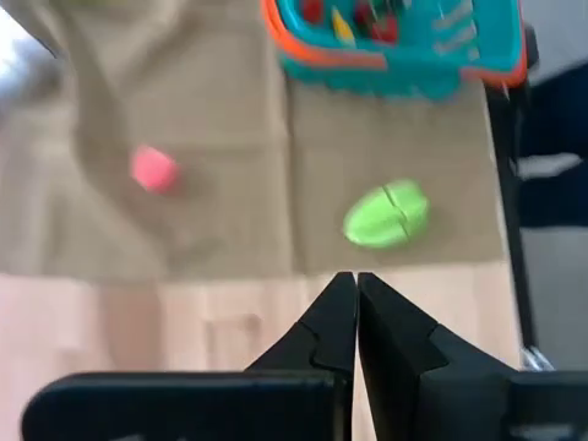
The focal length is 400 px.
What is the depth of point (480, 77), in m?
0.33
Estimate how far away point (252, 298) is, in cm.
33.1
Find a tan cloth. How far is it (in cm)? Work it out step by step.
Pixel: (283, 147)
Opposite edges: (6, 140), (489, 140)
Apparent size = 489 - 6 = 483 px
True size ≈ 43.9 cm
Distance = focal length · true size / apparent size = 400 · 43.9 / 483 = 36.4 cm
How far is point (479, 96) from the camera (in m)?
0.44
